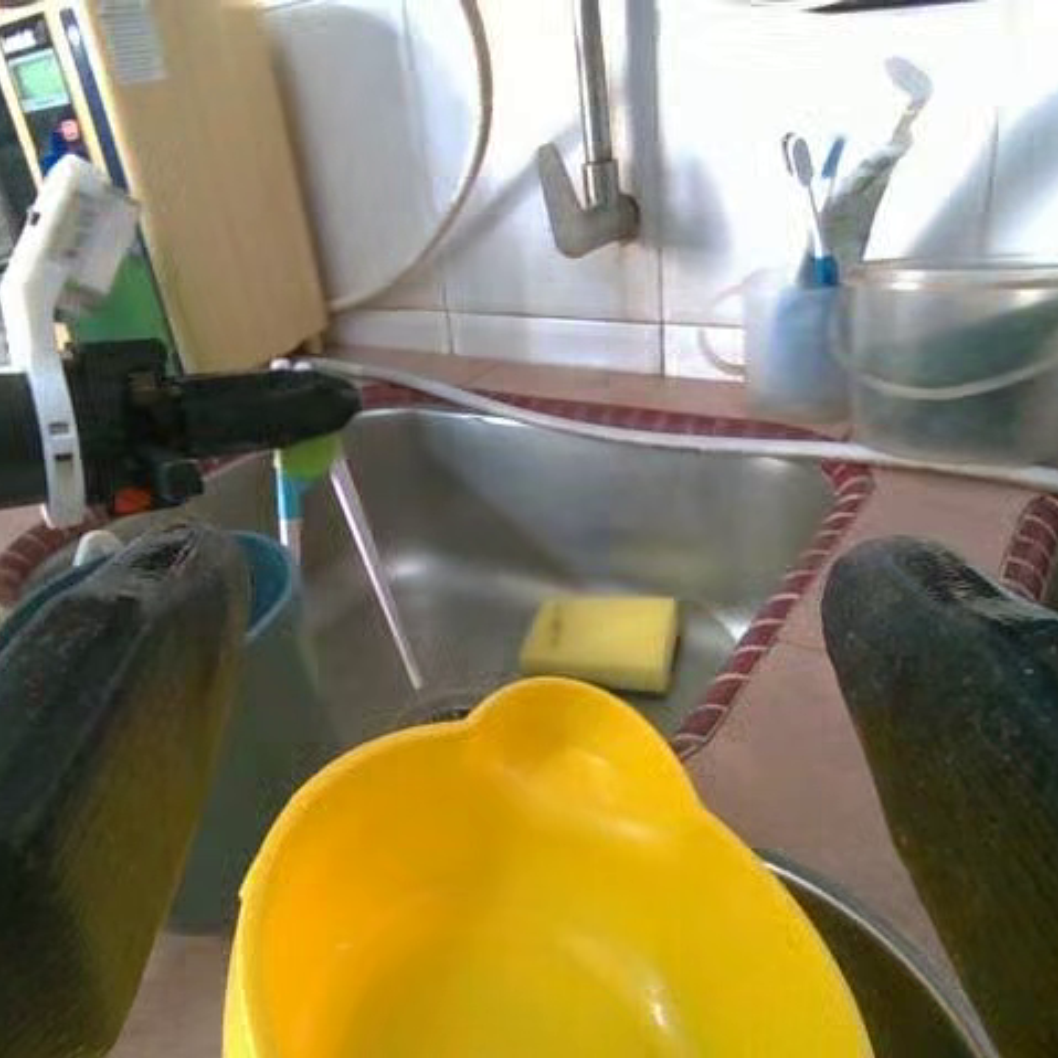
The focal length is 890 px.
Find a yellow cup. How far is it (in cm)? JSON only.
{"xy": [535, 906], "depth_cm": 18.8}
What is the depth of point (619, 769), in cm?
20.0
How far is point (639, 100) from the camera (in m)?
0.561
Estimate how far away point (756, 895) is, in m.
0.173
